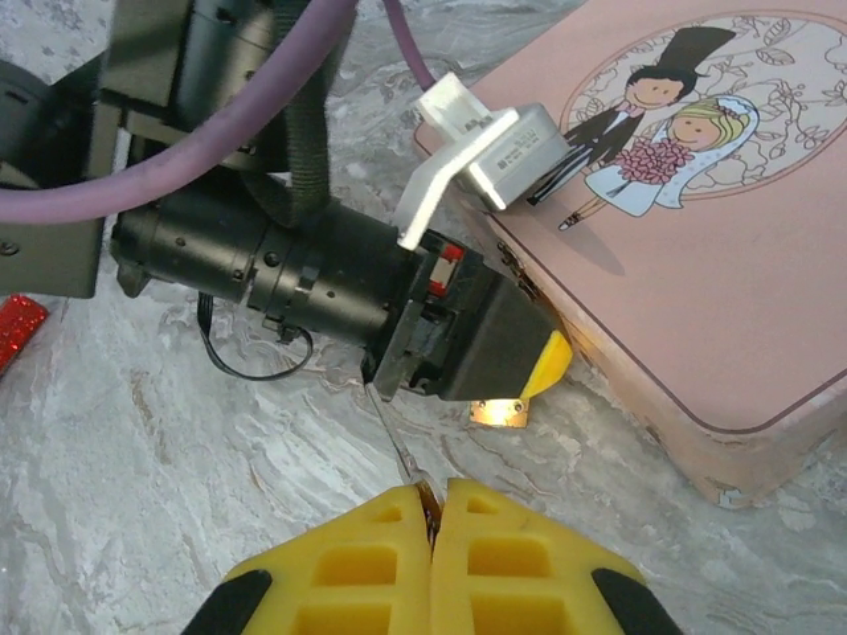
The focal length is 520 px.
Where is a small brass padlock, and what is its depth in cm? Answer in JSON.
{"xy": [502, 414], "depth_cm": 26.3}
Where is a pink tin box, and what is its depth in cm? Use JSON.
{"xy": [688, 265], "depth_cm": 18.4}
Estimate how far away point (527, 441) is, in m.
0.264
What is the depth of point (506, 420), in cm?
26.4
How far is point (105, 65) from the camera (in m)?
0.147
